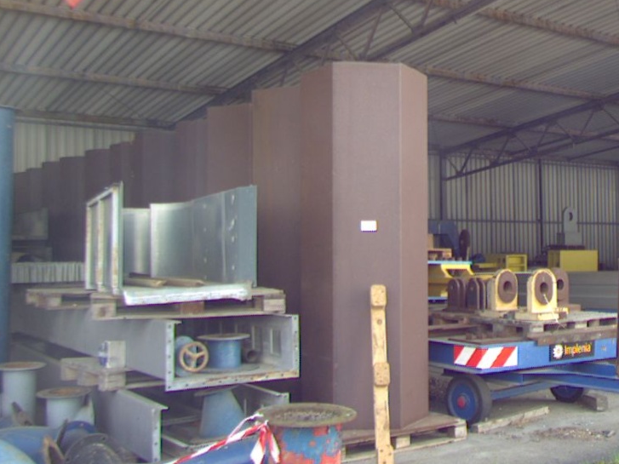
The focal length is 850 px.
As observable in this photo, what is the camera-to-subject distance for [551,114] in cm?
1904

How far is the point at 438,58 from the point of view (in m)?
15.3

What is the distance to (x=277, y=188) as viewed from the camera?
6.92m

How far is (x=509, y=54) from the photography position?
15241mm

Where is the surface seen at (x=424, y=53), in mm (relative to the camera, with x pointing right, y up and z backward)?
(2075, 3086, -15016)

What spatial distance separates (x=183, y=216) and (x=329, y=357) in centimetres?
180

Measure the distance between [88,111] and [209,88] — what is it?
3.01m

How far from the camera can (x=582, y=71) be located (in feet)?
53.7

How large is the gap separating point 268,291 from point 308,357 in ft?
2.60

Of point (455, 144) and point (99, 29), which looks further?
point (455, 144)

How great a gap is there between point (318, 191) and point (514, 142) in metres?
18.0

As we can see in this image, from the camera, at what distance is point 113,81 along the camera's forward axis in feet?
51.5

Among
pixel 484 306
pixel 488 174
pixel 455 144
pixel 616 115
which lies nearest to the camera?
pixel 484 306

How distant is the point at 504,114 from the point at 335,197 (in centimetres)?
1476

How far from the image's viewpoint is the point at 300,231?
651cm

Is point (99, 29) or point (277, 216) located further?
point (99, 29)

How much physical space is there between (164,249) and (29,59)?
8.96 metres

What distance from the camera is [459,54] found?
49.5ft

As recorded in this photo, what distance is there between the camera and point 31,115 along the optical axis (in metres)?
17.9

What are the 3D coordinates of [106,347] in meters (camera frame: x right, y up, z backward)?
(-1.34, -0.75, -6.00)

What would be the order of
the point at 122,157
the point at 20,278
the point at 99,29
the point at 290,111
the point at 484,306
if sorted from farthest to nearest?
1. the point at 99,29
2. the point at 122,157
3. the point at 20,278
4. the point at 484,306
5. the point at 290,111

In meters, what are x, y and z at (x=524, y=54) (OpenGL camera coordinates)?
(3.99, 3.17, -15.30)

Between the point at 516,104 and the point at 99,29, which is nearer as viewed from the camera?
the point at 99,29
